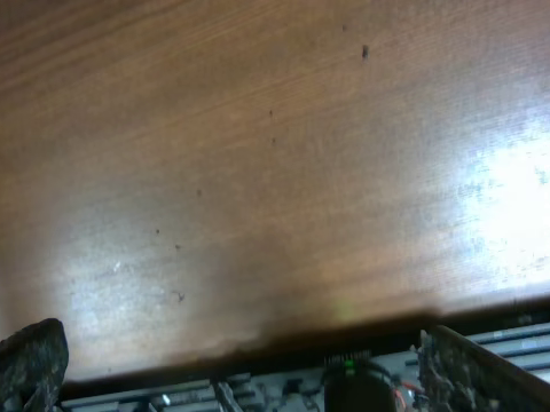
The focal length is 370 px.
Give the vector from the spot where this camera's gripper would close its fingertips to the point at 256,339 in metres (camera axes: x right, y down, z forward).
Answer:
(-0.012, 0.101, 0.282)

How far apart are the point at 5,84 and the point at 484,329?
1.467 ft

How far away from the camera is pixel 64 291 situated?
372mm

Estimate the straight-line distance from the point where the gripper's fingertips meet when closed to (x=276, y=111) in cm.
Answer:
20.6

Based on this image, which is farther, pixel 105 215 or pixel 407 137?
pixel 105 215

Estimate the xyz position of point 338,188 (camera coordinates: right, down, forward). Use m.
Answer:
(0.049, -0.014, 0.296)

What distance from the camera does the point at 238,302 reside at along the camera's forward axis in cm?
35.7

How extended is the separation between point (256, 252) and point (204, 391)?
180 millimetres

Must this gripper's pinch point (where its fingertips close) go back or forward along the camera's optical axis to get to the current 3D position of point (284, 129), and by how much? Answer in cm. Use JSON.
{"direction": "forward", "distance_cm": 18.4}

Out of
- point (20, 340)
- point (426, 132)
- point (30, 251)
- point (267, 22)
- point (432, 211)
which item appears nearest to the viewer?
point (20, 340)

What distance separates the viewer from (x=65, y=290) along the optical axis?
371 mm

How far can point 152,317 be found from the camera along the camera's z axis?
377mm

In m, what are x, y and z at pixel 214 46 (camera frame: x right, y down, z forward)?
(-0.042, -0.111, 0.256)

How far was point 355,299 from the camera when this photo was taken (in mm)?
343

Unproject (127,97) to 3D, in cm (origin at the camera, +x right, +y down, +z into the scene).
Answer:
(-11.3, -8.3, 27.6)

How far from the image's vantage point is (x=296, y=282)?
340 millimetres

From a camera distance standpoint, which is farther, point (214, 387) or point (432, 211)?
point (214, 387)

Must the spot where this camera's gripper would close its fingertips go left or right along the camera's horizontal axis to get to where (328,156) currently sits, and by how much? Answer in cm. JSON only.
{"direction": "right", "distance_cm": 4.7}

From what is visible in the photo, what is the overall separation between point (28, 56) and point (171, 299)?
0.798 feet

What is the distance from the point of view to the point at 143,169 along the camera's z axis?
11.91 inches

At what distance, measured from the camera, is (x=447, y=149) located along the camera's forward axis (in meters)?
0.276

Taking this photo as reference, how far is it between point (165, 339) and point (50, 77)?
27.4cm

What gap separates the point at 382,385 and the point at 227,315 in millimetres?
151

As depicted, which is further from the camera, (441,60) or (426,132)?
(426,132)

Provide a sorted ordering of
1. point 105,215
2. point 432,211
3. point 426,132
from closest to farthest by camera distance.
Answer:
1. point 426,132
2. point 432,211
3. point 105,215

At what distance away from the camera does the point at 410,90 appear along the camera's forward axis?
26.0cm

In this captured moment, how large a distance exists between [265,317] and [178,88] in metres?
0.225
